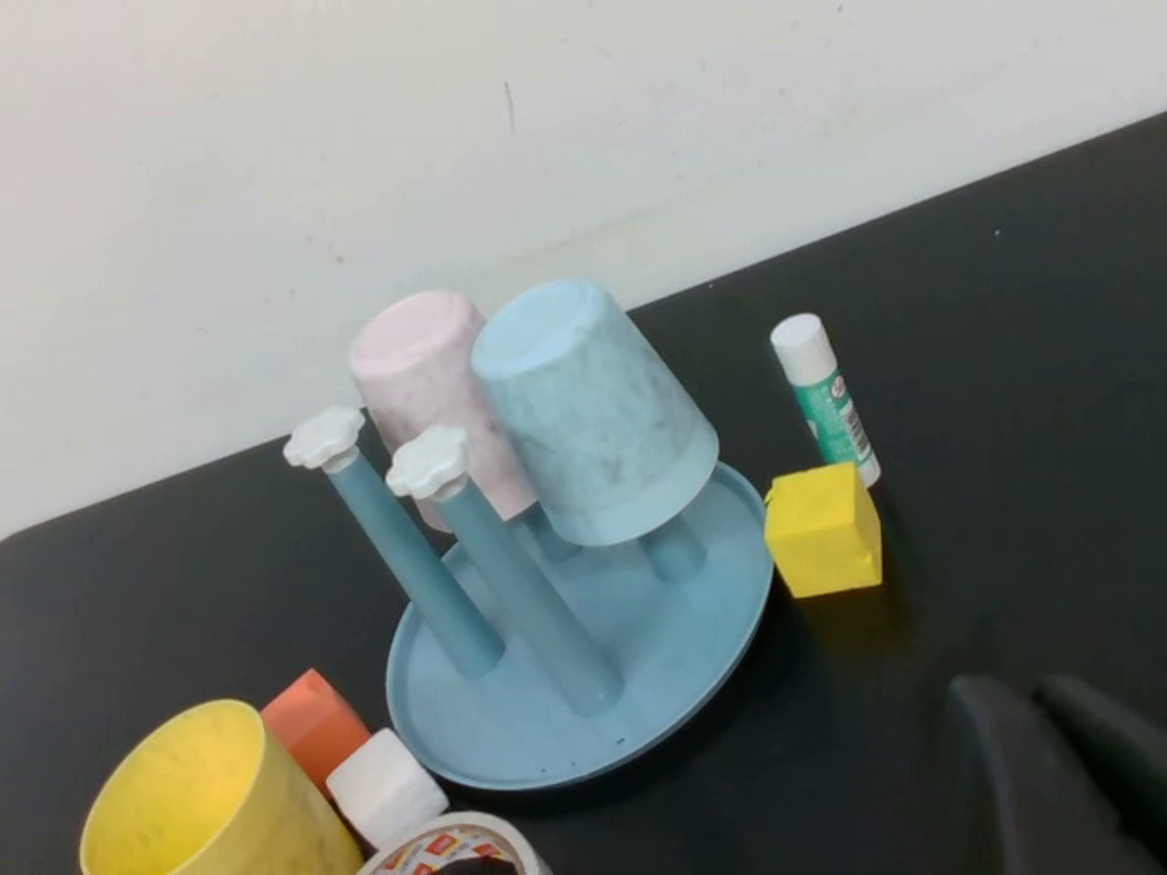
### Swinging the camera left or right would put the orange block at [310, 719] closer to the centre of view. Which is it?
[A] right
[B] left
[B]

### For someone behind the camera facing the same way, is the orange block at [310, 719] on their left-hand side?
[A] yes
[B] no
[A]

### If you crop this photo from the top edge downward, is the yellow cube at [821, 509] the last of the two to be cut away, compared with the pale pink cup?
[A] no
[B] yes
[B]

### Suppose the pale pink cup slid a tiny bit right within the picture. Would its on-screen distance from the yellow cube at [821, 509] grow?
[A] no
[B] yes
[A]

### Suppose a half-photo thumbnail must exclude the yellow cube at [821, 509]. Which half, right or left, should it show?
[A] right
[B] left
[B]

